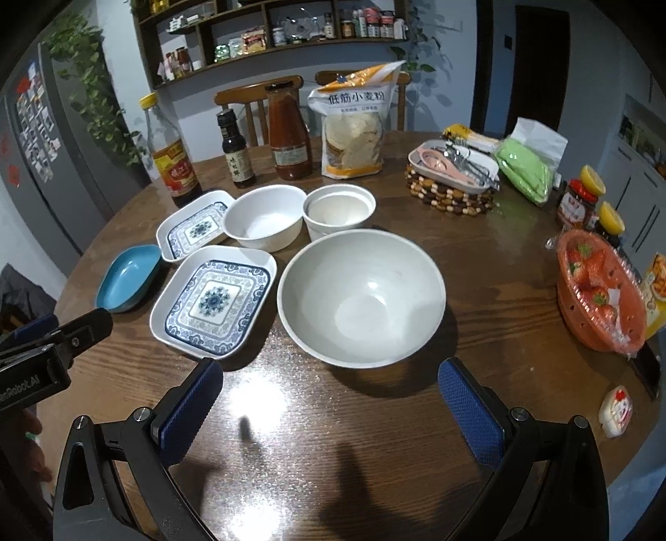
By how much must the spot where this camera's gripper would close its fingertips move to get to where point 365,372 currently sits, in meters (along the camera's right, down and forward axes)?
(0.030, 0.043, 0.093)

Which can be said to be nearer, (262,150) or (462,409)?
(462,409)

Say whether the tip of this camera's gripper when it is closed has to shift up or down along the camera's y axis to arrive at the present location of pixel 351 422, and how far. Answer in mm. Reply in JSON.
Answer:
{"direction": "down", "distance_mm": 81}

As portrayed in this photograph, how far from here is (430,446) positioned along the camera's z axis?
0.17 metres

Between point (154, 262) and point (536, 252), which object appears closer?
point (536, 252)

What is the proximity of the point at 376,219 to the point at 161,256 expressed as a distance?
32.3 centimetres

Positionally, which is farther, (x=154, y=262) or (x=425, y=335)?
(x=154, y=262)

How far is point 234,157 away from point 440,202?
0.35 m

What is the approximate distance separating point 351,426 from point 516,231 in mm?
364

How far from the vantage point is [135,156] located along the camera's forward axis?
0.97m

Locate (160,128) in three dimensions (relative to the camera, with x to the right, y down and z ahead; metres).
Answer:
(-0.291, -0.265, 0.304)

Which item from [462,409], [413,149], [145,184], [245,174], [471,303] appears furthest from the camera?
[145,184]

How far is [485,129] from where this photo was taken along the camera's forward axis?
2.44 metres

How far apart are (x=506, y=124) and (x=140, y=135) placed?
12.652 feet

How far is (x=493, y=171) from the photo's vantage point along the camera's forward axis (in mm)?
338

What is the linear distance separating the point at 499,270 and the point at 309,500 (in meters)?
0.33

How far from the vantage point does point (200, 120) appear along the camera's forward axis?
3.657 ft

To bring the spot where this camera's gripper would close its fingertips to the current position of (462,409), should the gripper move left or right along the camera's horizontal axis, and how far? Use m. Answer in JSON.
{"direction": "right", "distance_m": 0.049}

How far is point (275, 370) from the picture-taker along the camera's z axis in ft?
0.76

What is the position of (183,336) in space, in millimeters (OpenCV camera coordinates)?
(-170, 60, 257)

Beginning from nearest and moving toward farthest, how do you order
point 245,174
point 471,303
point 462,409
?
point 462,409, point 471,303, point 245,174

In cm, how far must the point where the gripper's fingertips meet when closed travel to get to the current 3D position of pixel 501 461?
9.6

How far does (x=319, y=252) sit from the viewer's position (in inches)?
9.59

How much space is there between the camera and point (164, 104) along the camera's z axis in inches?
35.90

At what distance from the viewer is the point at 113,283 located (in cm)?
31.7

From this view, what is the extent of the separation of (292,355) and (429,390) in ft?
0.44

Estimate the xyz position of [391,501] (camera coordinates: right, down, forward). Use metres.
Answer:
(0.049, 0.175, 0.147)
